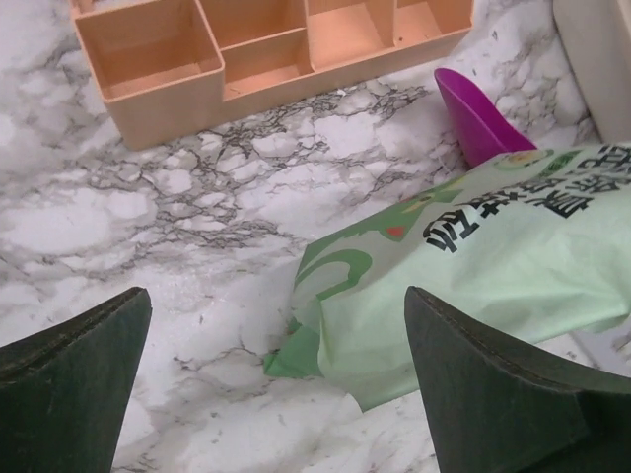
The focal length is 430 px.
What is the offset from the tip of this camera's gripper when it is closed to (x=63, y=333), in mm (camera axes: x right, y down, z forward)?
(-45, 2, -52)

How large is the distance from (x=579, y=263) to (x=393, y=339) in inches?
3.45

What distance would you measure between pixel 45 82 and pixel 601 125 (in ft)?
1.729

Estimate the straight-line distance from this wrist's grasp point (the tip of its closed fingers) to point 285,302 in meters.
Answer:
0.213

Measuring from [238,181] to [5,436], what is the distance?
0.310m

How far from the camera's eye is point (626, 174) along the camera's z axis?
0.211 m

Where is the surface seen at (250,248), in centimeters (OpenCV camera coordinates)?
(-5.5, 1.0, 36.1)

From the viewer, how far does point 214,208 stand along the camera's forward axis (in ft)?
1.180

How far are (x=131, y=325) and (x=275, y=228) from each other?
0.805ft

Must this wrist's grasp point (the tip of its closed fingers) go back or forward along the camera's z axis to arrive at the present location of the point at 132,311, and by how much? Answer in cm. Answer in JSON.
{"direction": "back", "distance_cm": 2.2}

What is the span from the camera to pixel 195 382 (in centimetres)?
33.3

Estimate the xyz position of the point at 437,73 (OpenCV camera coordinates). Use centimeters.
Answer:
(10.4, -14.0, 37.1)

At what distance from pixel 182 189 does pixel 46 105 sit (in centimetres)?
13.1

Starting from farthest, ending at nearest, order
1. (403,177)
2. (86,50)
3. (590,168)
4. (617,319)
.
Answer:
(403,177) > (86,50) > (590,168) > (617,319)

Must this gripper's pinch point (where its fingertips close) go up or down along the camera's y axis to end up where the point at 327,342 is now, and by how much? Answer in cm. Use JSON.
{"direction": "down", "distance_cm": 2.9}

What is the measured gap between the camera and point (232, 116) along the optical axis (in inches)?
14.44

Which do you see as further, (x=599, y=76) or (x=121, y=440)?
(x=599, y=76)

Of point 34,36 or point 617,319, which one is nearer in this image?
point 617,319

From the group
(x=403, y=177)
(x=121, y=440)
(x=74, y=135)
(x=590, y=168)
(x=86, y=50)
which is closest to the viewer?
(x=590, y=168)

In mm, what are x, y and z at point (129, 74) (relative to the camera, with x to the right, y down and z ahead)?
(-151, -132, 340)

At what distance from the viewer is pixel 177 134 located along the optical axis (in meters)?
0.354

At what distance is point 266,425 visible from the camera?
0.340m

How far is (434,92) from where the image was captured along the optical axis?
0.425 m

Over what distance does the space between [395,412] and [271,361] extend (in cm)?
11.6

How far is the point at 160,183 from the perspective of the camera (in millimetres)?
353

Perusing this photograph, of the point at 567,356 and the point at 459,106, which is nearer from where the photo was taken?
the point at 459,106

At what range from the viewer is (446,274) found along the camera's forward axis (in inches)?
7.94
